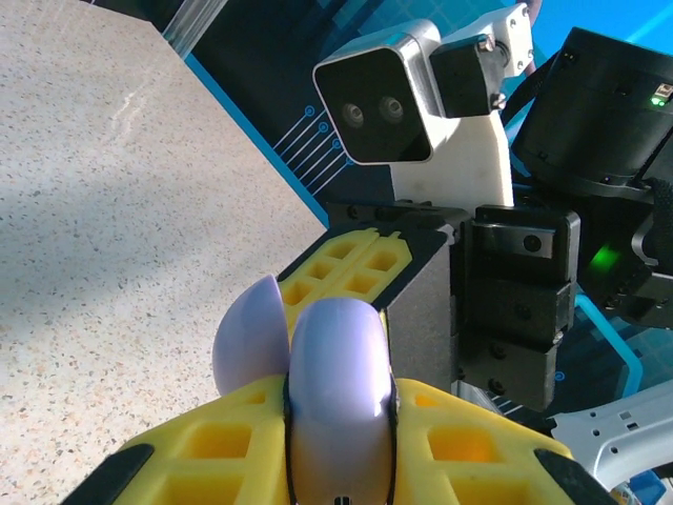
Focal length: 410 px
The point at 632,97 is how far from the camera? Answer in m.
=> About 0.160 m
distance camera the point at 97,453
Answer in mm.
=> About 241 mm
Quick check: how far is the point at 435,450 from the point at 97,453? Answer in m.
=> About 0.251 m
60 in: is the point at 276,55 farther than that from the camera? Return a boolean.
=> False
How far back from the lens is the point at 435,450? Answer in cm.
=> About 6.8 cm
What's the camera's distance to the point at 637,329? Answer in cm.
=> About 63.6 cm
